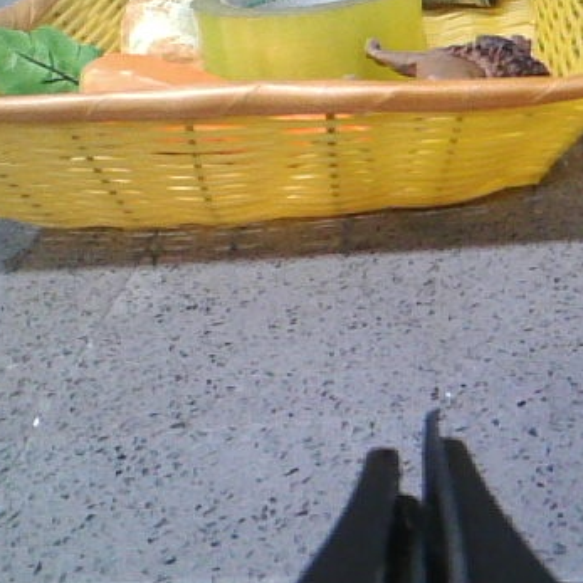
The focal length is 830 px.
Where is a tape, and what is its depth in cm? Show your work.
Pixel: (311, 19)
Edges: (199, 26), (422, 20)
Apparent span = √((422 - 199)² + (26 - 20)²) = 223 px
Actual span ≈ 10.4 cm
Depth = focal length · actual span / apparent span = 830 · 10.4 / 223 = 38.7 cm
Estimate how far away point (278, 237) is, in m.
0.32
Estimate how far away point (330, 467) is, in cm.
21.1
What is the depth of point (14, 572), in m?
0.19
